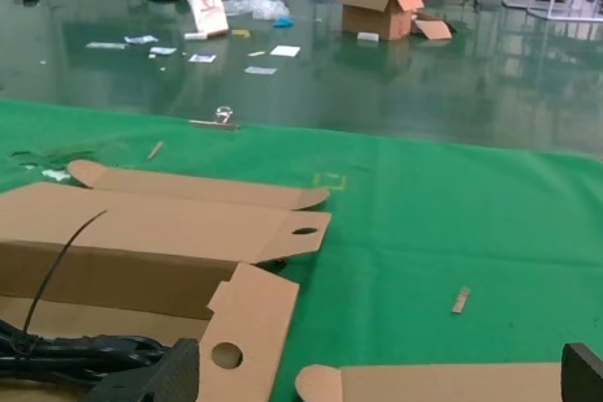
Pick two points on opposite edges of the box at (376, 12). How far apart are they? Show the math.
True span ≈ 56.1 cm
Endpoints: (343, 10), (412, 16)
Span in pixels = √((412 − 343)² + (16 − 10)²) = 69 px
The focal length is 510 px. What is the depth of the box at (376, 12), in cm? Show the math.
Depth = focal length × true span ÷ span in pixels = 510 × 56.1 ÷ 69 = 414.7 cm
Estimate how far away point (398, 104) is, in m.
2.939
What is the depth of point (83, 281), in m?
0.409
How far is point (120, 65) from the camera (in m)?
3.186
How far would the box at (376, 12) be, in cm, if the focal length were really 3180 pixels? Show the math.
Depth = focal length × true span ÷ span in pixels = 3180 × 56.1 ÷ 69 = 2585.5 cm
